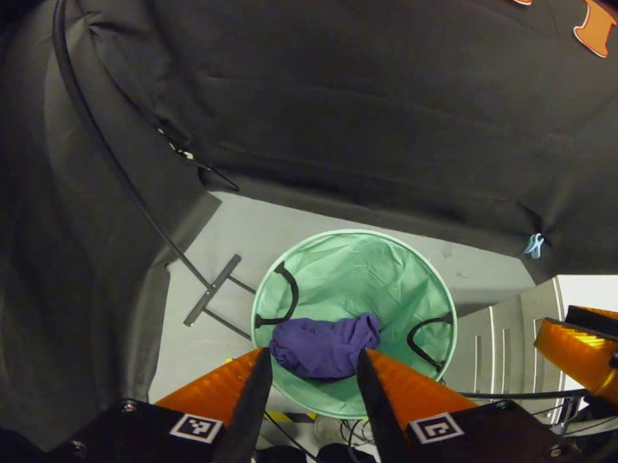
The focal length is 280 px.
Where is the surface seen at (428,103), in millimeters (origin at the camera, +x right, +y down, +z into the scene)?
(260, -321, 497)

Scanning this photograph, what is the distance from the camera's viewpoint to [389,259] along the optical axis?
0.52 m

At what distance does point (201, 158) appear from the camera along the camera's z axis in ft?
2.85

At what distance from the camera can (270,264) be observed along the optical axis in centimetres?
90.9

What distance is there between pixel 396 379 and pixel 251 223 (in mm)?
917

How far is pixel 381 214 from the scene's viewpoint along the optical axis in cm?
93.1

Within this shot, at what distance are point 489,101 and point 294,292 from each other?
0.60m

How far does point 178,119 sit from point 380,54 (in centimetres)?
60.9

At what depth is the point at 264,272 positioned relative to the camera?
89.6cm

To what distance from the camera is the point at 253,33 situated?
420 mm

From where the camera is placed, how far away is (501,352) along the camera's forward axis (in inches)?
19.94

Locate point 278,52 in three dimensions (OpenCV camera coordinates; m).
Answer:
(-0.068, -0.432, 0.460)

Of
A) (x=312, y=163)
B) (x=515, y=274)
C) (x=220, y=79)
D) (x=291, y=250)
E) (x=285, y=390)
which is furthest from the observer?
(x=515, y=274)

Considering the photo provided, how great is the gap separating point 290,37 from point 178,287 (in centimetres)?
91.8

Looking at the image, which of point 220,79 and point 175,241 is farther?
point 175,241

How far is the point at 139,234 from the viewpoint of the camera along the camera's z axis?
790 millimetres

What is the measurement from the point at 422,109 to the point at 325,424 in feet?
3.14

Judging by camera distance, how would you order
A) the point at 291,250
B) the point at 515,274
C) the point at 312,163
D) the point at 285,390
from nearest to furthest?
the point at 285,390 → the point at 291,250 → the point at 312,163 → the point at 515,274

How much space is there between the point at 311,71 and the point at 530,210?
0.81m

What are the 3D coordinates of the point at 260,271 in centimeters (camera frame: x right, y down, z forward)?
(-16.2, 15.2, 89.7)

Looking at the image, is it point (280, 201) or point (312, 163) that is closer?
point (312, 163)

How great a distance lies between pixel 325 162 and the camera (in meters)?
0.77

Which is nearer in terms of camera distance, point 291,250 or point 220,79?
point 291,250
